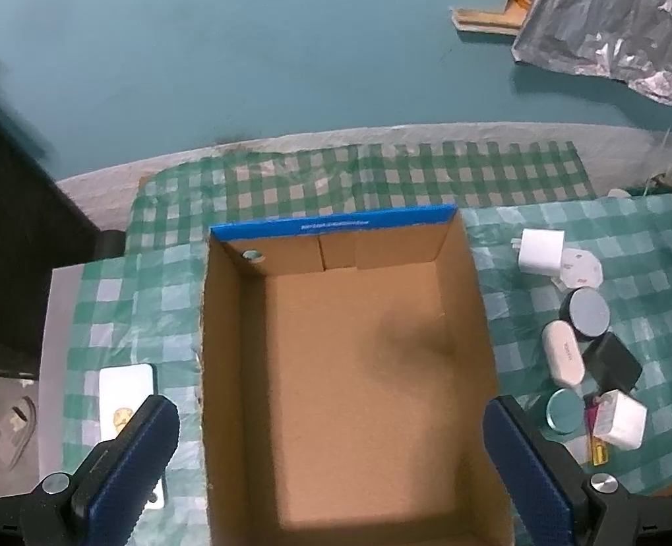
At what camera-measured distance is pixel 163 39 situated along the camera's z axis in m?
0.611

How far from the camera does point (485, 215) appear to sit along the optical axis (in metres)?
0.470

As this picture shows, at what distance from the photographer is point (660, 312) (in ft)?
1.327

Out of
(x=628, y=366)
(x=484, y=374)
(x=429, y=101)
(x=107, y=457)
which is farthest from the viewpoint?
(x=429, y=101)

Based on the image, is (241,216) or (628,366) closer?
(628,366)

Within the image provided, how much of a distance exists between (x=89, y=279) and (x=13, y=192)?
1.822 ft

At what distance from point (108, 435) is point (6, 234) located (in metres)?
0.662

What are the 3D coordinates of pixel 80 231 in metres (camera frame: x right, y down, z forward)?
(-0.763, -0.131, 1.035)

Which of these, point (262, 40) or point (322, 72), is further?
point (322, 72)

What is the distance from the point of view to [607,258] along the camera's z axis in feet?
1.448

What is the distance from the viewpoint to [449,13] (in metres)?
0.618

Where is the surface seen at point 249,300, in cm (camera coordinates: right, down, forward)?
(-9.5, 3.0, 43.7)

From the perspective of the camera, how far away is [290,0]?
582 mm

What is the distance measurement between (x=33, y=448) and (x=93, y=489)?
1428mm

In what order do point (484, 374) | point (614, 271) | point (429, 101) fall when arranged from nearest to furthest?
point (484, 374) < point (614, 271) < point (429, 101)

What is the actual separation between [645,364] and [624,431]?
113mm

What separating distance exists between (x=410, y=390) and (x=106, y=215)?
1.078 m

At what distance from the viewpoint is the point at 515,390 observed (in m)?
0.385

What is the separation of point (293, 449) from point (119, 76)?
75.4 centimetres

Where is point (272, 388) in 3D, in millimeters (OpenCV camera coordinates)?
(-64, 118, 396)

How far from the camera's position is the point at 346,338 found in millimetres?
416

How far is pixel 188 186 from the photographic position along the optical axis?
0.914 meters
